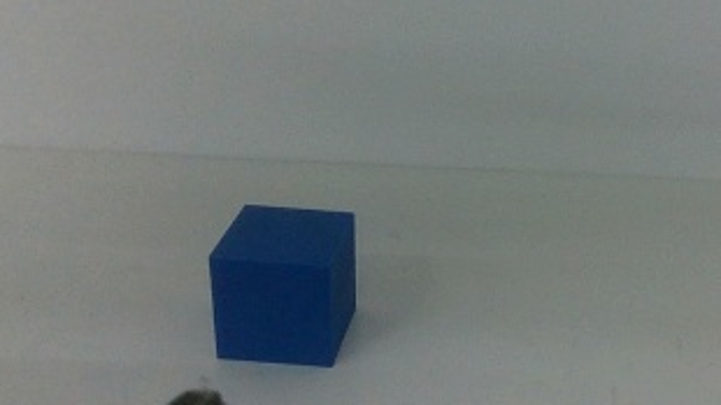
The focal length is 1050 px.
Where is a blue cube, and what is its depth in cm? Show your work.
Location: (282, 285)
Edge pixels: (277, 361), (287, 208)
Size in pixels = √((287 - 277)² + (361 - 208)²) = 153 px
Actual size ≈ 6.9 cm
Depth = focal length · actual size / size in pixels = 1050 · 6.9 / 153 = 47.4 cm
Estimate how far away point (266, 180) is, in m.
0.62
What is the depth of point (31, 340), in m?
0.46
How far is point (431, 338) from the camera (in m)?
0.48
